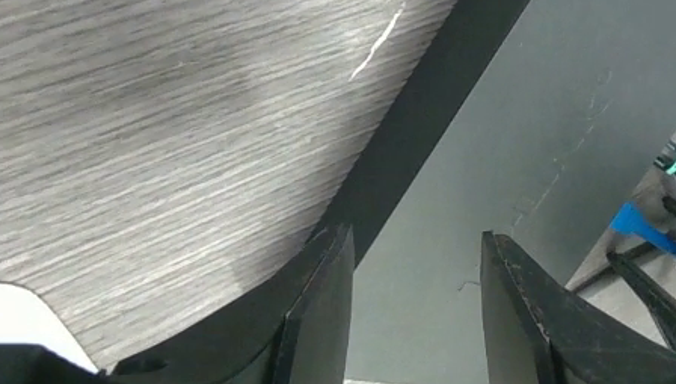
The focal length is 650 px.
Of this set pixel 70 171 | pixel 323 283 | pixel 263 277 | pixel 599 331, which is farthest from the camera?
pixel 263 277

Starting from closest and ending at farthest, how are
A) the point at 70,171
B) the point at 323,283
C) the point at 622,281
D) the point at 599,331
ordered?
the point at 599,331 → the point at 323,283 → the point at 70,171 → the point at 622,281

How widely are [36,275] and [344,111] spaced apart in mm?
90

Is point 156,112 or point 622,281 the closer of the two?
point 156,112

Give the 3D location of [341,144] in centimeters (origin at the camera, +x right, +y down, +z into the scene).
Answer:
(0.2, -1.4, 19.4)

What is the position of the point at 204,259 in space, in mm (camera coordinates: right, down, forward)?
(-37, 19, 195)

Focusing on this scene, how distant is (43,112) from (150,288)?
0.060 meters

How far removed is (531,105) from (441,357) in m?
0.096

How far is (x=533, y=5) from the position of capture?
0.536 ft

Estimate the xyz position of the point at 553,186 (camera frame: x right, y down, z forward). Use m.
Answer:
(0.071, -0.002, 0.207)

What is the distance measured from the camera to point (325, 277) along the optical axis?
109mm

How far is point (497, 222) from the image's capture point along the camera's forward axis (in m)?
0.204

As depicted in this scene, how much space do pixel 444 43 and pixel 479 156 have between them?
0.112 ft

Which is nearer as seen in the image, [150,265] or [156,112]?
[156,112]

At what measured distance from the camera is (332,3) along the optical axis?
0.168 m

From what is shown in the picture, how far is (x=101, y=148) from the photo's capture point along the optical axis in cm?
16.5

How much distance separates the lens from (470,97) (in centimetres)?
17.1

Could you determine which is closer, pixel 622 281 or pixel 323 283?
pixel 323 283

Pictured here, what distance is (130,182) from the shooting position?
172 mm

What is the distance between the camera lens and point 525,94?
180 millimetres

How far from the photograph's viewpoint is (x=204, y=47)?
0.528ft

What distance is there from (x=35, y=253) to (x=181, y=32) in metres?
0.066

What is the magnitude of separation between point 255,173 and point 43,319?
66mm
